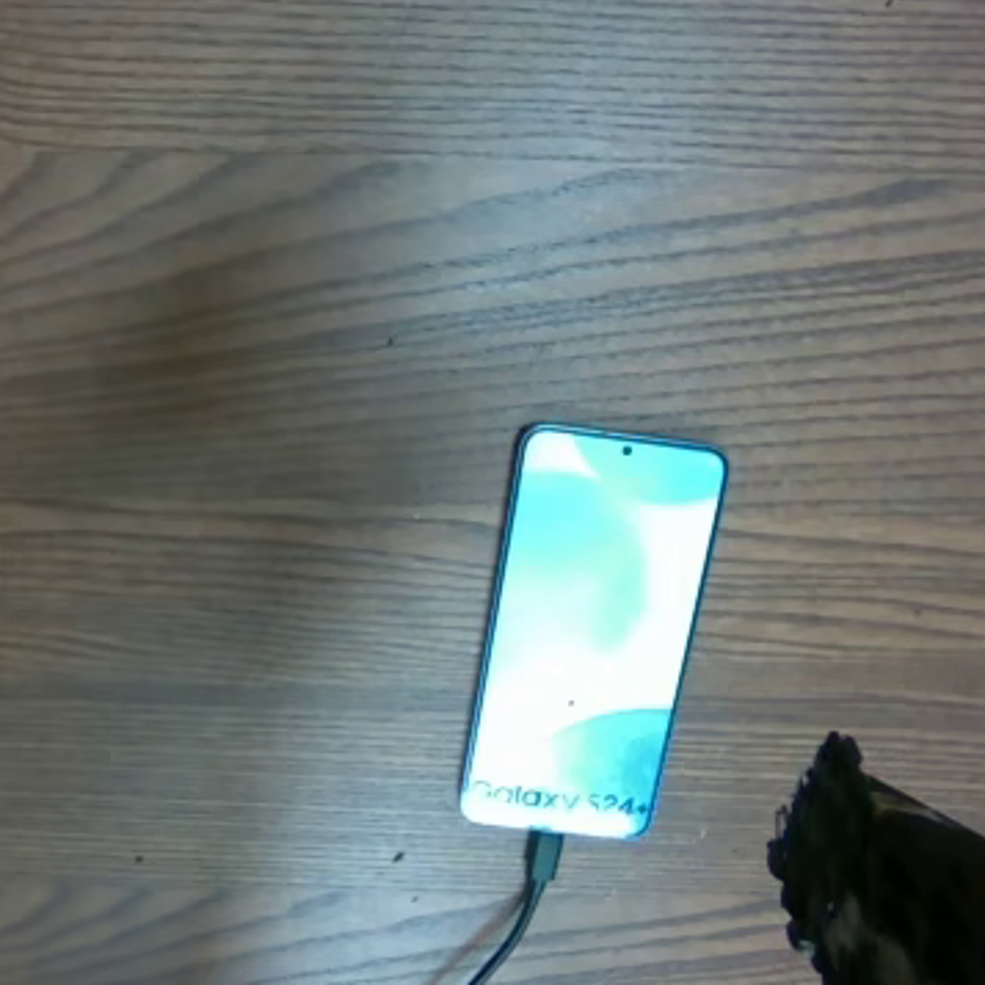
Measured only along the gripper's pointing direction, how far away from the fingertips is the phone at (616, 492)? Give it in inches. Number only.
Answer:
8.5
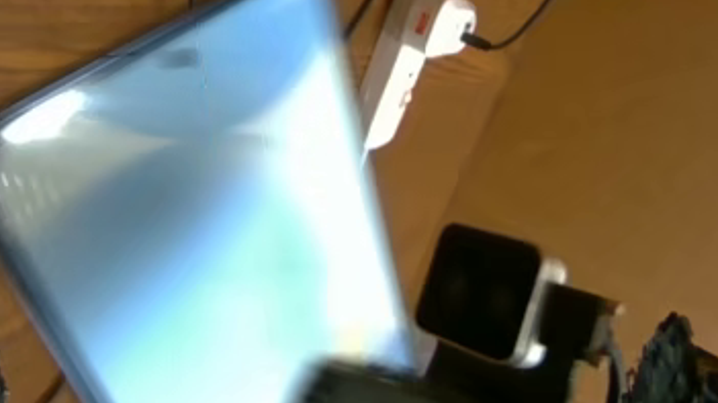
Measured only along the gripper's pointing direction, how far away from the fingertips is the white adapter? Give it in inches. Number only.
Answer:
16.8
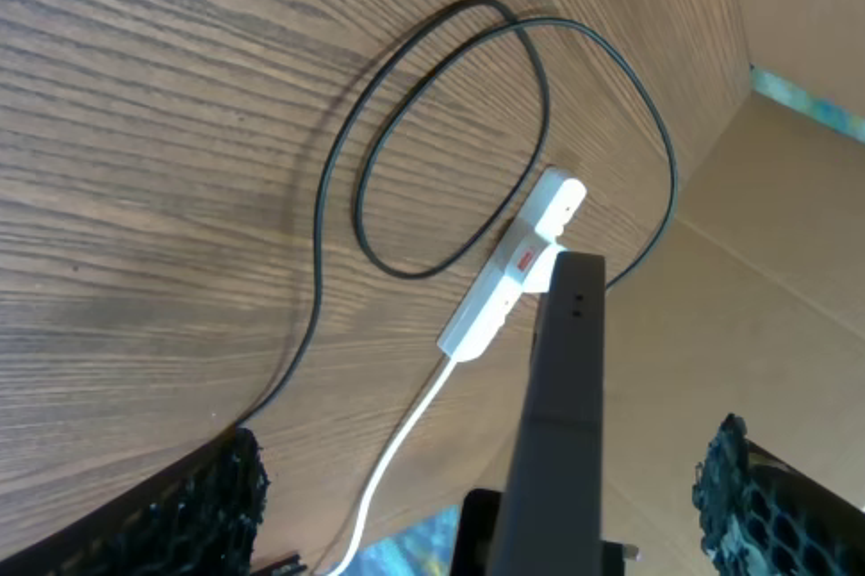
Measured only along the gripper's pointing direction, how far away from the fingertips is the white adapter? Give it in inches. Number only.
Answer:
15.2
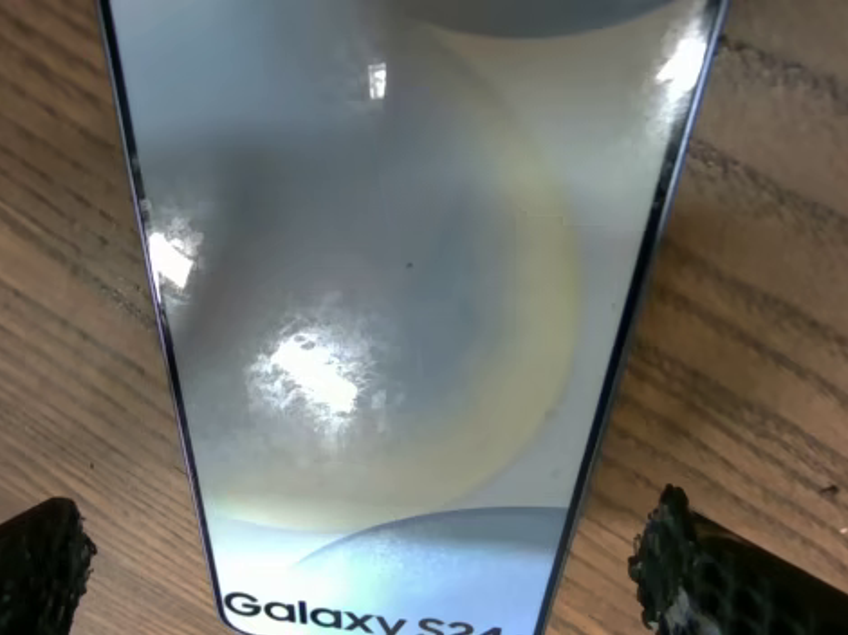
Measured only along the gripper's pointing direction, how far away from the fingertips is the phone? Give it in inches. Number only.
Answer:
0.4
